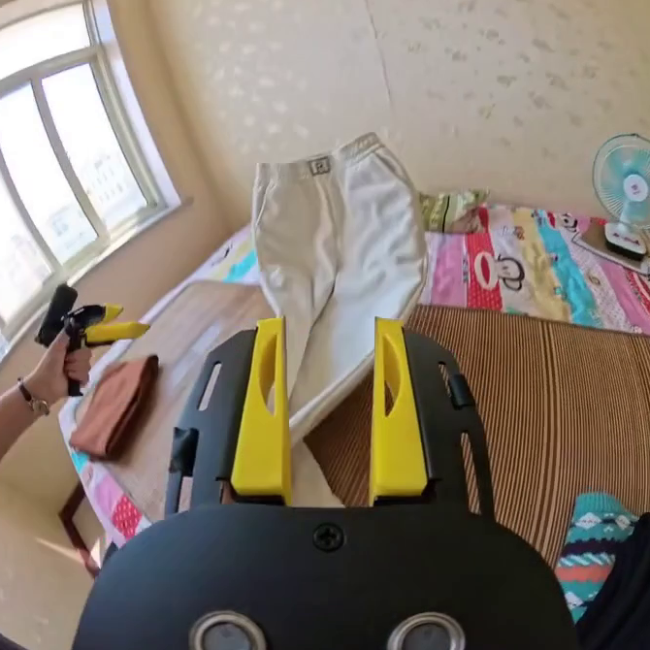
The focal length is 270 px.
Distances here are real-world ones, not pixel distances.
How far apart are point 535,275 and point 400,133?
83.8 centimetres

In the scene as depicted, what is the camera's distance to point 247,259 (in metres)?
1.166

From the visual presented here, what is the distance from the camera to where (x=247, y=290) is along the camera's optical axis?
97.7 centimetres

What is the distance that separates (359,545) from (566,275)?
972 mm

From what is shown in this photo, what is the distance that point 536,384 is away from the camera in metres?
0.459

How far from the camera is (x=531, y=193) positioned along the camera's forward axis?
90.5 centimetres

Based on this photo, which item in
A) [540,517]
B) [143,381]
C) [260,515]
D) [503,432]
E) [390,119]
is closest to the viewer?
[260,515]

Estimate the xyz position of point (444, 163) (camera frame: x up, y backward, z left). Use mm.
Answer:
(720, -1019, -531)

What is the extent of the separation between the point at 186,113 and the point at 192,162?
0.330 metres

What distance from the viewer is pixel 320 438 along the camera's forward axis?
513 mm

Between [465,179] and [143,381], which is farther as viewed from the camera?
[465,179]

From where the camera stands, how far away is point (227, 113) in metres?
1.219

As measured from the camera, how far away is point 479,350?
0.561 metres

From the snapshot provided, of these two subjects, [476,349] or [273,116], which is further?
[273,116]

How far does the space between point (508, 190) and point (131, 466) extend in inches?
65.54

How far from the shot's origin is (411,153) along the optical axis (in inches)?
41.72

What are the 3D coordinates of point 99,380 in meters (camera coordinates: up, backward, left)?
(-0.194, -0.755, 0.796)

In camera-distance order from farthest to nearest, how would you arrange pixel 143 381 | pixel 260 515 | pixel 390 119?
1. pixel 390 119
2. pixel 143 381
3. pixel 260 515

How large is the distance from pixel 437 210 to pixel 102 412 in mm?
1388

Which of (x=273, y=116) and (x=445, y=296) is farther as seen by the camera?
(x=273, y=116)

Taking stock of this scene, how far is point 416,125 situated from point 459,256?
64.7 cm

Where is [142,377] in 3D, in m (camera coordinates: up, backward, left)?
(-0.155, -0.696, 0.544)

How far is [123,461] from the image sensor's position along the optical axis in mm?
540
